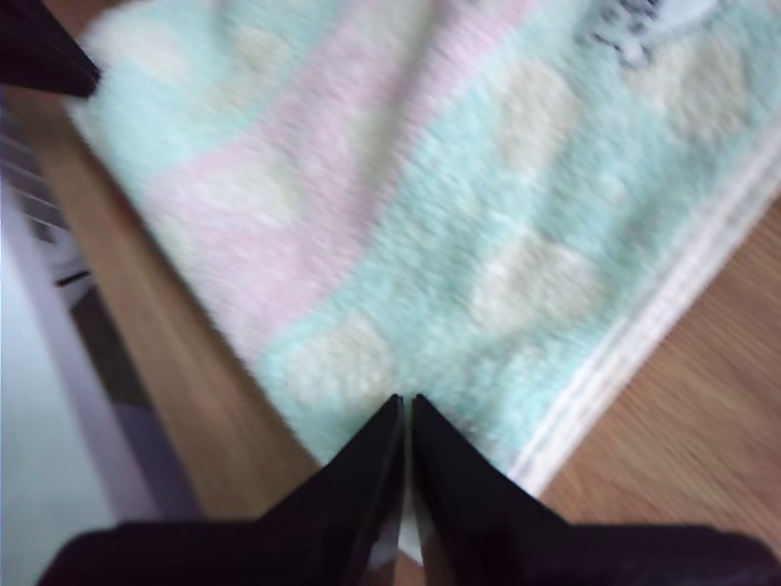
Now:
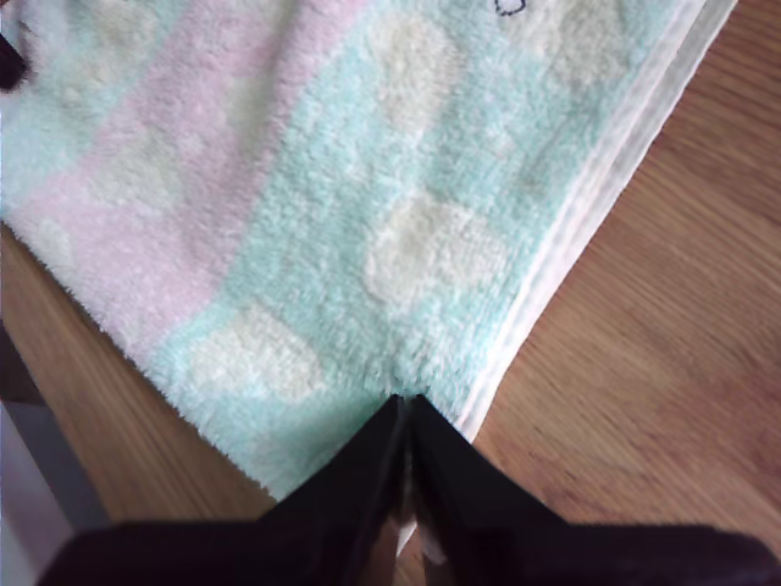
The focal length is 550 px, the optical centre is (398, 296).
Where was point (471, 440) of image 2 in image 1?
[551, 466]
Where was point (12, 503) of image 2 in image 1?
[116, 493]
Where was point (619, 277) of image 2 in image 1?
[709, 319]
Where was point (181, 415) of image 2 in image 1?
[276, 422]
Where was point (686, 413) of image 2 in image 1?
[775, 455]
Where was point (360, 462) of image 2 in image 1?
on the gripper
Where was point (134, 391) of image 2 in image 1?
[235, 397]
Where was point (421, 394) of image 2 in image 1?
moved
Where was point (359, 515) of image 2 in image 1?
on the gripper
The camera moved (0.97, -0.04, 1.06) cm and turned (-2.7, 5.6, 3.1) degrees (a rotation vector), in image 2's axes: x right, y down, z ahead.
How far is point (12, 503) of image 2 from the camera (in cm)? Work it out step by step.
Same point in image 1: (116, 493)
Lens distortion: small
Without the rotation = (116, 493) rotated by (2.7, -5.6, -3.1) degrees = (61, 491)
Shift in x = 61 - 12 = 49 px
Pixels from centre = 61 - 398 = -337 px
Depth = (focal length · move right - pixels from centre · move ahead) / shift = (550 · 0.97 - (-337) · 1.06) / 49 = (533.5 - (-357.22)) / 49 = 890.72 / 49 = 18.2 cm
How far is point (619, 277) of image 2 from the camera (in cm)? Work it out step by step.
Same point in image 1: (709, 319)
Lens distortion: small
Without the rotation = (709, 319) rotated by (2.7, -5.6, -3.1) degrees = (642, 278)
Shift in x = 642 - 619 = 23 px
Pixels from centre = 642 - 398 = 244 px
Depth = (focal length · move right - pixels from centre · move ahead) / shift = (550 · 0.97 - 244 · 1.06) / 23 = (533.5 - 258.64) / 23 = 274.86 / 23 = 12.0 cm
